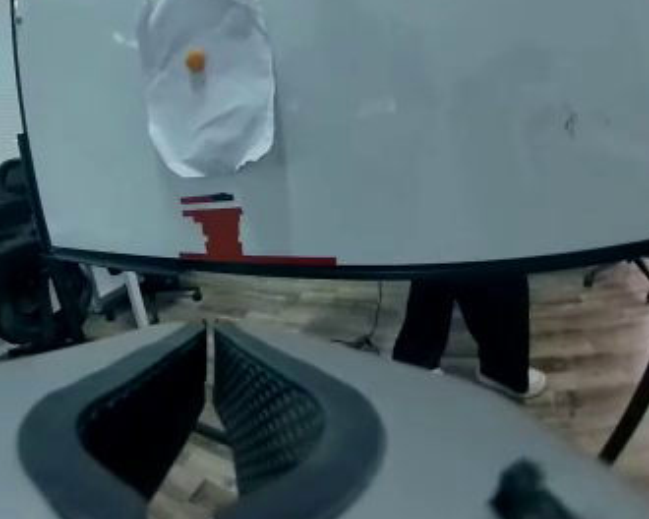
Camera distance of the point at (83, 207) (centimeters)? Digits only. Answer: 46.2
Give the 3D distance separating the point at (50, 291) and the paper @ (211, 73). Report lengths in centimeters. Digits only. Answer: 119.7
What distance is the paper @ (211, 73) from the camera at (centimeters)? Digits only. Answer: 31.2
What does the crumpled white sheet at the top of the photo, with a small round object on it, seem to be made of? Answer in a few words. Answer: Thin, creased paper
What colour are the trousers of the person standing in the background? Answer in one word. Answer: Black
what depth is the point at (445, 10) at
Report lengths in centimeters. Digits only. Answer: 25.0
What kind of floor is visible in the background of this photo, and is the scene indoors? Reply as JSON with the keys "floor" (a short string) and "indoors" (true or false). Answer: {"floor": "wood-look planks", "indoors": true}
